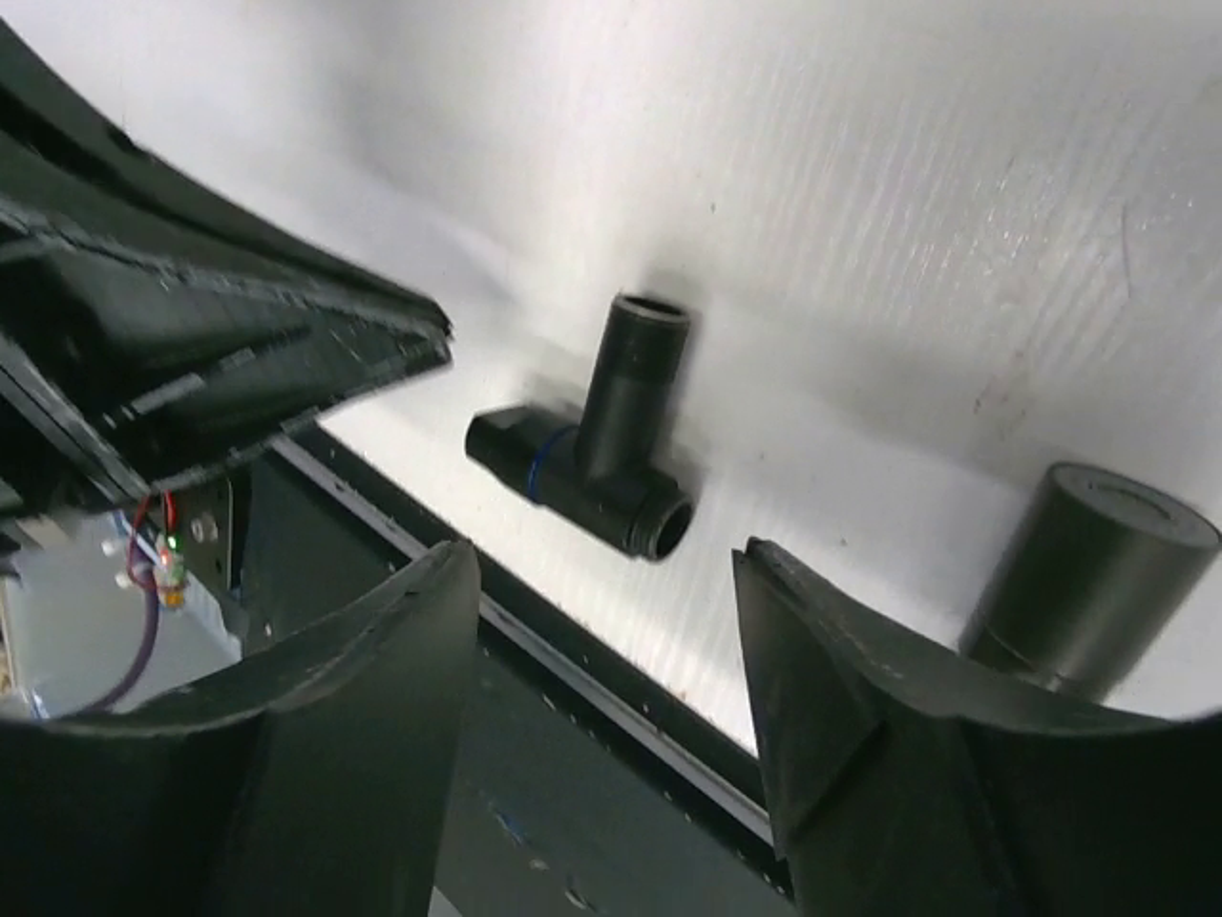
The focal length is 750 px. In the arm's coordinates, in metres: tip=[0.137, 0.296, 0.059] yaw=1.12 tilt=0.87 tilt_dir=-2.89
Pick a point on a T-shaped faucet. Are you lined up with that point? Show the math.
T-shaped faucet: pixel (602, 449)
Spot straight below the gripper: (733, 496)
Offset right in the image ≈ -0.026 m
Offset up in the image ≈ 0.012 m
Image right, in the arm's axes = (cos(yaw), sin(yaw)) = (cos(1.12), sin(1.12)) = (0.436, 0.900)
Image up, in the arm's axes = (-sin(yaw), cos(yaw)) = (-0.900, 0.436)
Move = offset right · image right + offset up · image up = -0.026 · (0.436, 0.900) + 0.012 · (-0.900, 0.436) = (-0.022, -0.018) m
Target = tip + move = (0.137, 0.296) + (-0.022, -0.018) = (0.115, 0.278) m
Distance to move = √((-0.022)² + (-0.018)²) = 0.028 m
Lined up (within 0.02 m)? 0.028 ≥ 0.02, so no
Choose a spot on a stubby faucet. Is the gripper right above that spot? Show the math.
Stubby faucet: pixel (627, 411)
Spot straight below the gripper: (733, 496)
Offset right in the image ≈ -0.020 m
Offset up in the image ≈ 0.023 m
Image right, in the arm's axes = (cos(yaw), sin(yaw)) = (cos(1.12), sin(1.12)) = (0.436, 0.900)
Image up, in the arm's axes = (-sin(yaw), cos(yaw)) = (-0.900, 0.436)
Move = offset right · image right + offset up · image up = -0.020 · (0.436, 0.900) + 0.023 · (-0.900, 0.436) = (-0.029, -0.008) m
Target = tip + move = (0.137, 0.296) + (-0.029, -0.008) = (0.108, 0.288) m
Distance to move = √((-0.029)² + (-0.008)²) = 0.030 m
Lined up (within 0.02 m)? 0.030 ≥ 0.02, so no
